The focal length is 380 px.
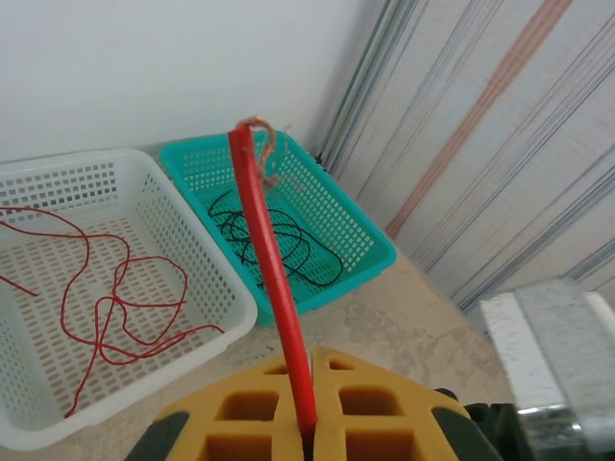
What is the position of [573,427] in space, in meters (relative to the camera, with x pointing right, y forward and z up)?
(0.051, 0.070, -0.038)

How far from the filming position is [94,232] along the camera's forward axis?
0.563 meters

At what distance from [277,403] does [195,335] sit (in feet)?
1.563

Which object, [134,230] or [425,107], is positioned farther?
[425,107]

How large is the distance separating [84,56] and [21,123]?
13.1 centimetres

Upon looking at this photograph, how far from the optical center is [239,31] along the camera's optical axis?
2.026ft

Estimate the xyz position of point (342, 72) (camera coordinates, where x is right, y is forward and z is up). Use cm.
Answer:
(8.7, 83.7, 34.9)

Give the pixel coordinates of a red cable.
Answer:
(269, 250)

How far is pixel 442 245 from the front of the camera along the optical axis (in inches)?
30.71

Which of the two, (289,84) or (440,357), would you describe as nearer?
(440,357)

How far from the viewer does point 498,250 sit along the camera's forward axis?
2.280ft

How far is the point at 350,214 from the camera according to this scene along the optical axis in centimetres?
65.4

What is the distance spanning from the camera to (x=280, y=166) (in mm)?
754

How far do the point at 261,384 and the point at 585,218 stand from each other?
2.234 feet

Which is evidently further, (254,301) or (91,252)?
(91,252)

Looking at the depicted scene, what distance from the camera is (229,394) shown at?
0.070m

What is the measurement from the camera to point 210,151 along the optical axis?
655mm

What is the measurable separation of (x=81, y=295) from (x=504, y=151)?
69.6 centimetres
